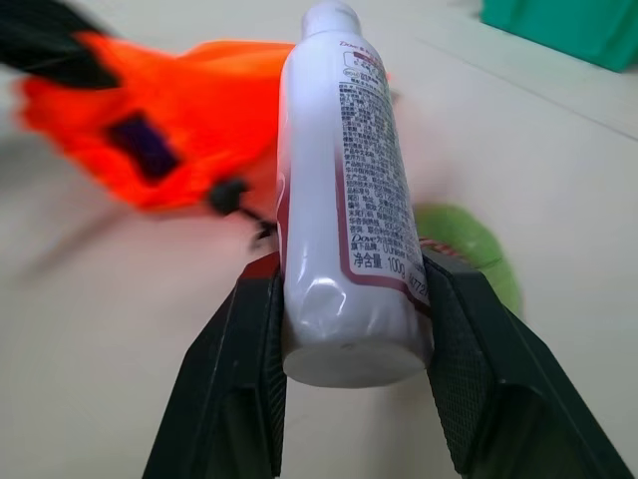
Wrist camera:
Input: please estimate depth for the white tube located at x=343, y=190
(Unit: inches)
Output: 3.1
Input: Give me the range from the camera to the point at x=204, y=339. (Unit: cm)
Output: 6.5
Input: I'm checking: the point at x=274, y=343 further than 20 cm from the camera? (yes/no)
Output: no
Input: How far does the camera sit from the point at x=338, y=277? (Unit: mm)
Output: 70
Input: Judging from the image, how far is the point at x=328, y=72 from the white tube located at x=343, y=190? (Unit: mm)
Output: 48
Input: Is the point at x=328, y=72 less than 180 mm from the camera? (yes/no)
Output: yes
